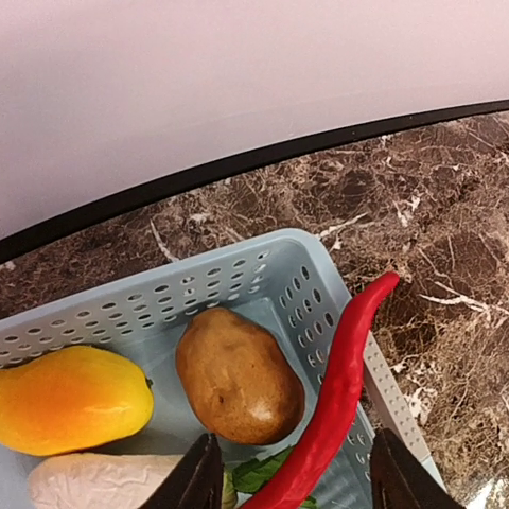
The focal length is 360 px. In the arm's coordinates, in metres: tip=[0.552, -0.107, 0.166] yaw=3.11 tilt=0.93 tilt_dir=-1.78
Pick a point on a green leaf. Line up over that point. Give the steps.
Green leaf: pixel (251, 474)
Going straight down, the gripper lands at: (253, 442)
Error right in the image ≈ 0.002 m
Error up in the image ≈ -0.020 m
Image right, in the arm's axes = (cos(yaw), sin(yaw)) = (cos(3.11), sin(3.11)) = (-1.000, 0.032)
Image up, in the arm's axes = (-sin(yaw), cos(yaw)) = (-0.032, -1.000)
Move = error right × image right + error up × image up = 0.002 × (-1.000, 0.032) + (-0.020) × (-0.032, -1.000) = (-0.001, 0.020) m
Goal = tip + move = (0.552, -0.107) + (-0.001, 0.020) = (0.551, -0.087) m
Distance to move = √((-0.001)² + 0.020²) = 0.02002 m
Already lined up (within 0.02 m)? 0.02002 ≥ 0.02, so no
